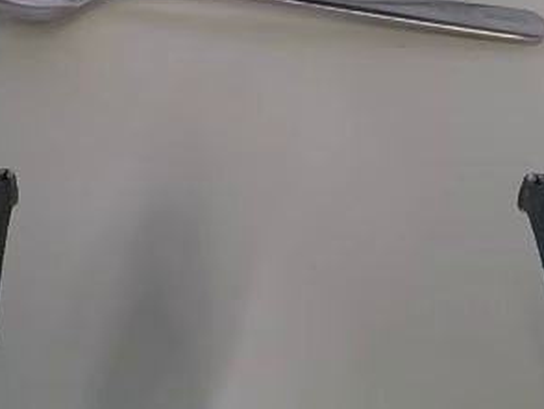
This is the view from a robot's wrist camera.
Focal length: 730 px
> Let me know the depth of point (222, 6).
About 19.0cm from the camera.
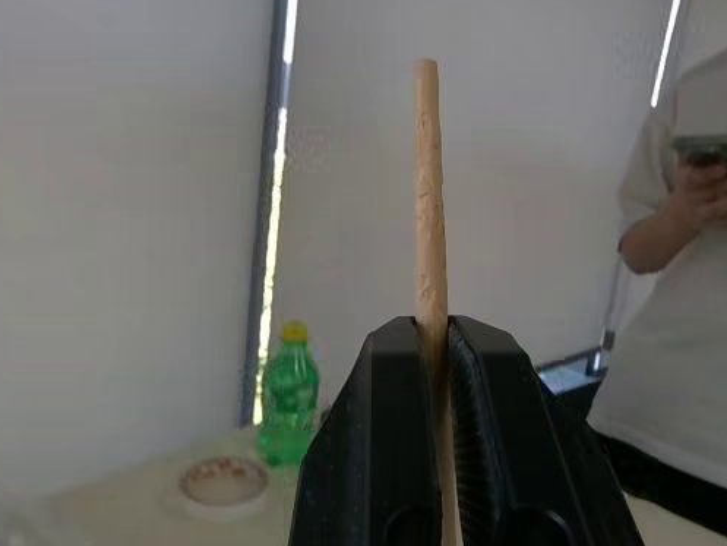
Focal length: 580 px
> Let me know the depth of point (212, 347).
About 94.5cm from the camera.
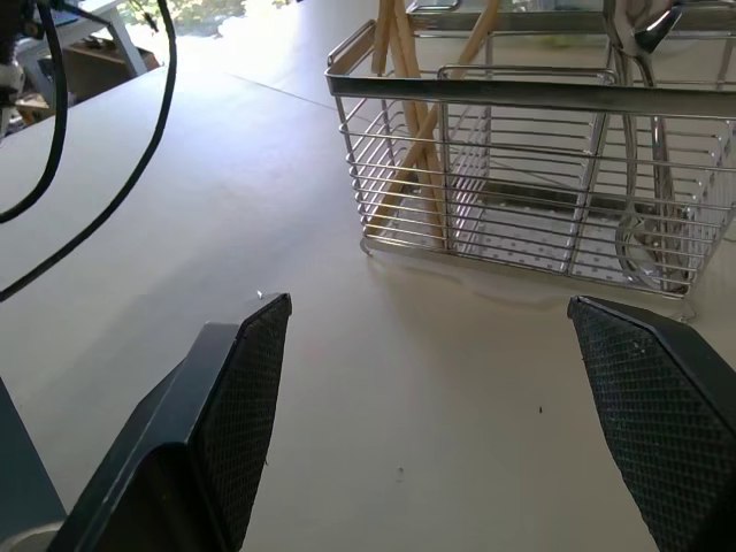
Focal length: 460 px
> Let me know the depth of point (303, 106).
About 54.2cm from the camera.
